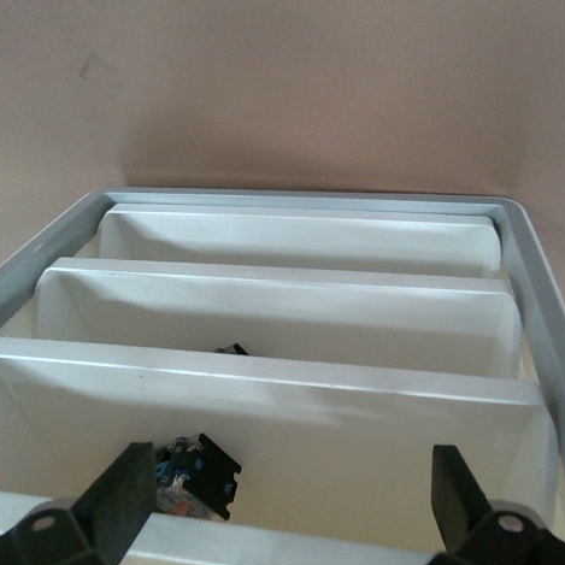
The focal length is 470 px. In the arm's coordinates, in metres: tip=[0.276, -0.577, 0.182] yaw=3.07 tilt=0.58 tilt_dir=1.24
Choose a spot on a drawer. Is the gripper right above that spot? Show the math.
Drawer: pixel (296, 551)
Spot straight below the gripper: (315, 383)
Offset right in the image ≈ 0.005 m (measured parallel to the ground, though from here the point appears left of the landing spot)
Offset up in the image ≈ -0.007 m
Image right, in the arm's axes = (cos(yaw), sin(yaw)) = (cos(3.07), sin(3.07)) = (-0.997, 0.072)
Image up, in the arm's axes = (-sin(yaw), cos(yaw)) = (-0.072, -0.997)
Move = offset right × image right + offset up × image up = 0.005 × (-0.997, 0.072) + (-0.007) × (-0.072, -0.997) = (-0.004, 0.007) m
New position = tip + move = (0.276, -0.577) + (-0.004, 0.007) = (0.272, -0.570) m
Distance to move = √((-0.004)² + 0.007²) = 0.008 m
Lined up (within 0.02 m)? 0.008 < 0.02, so yes
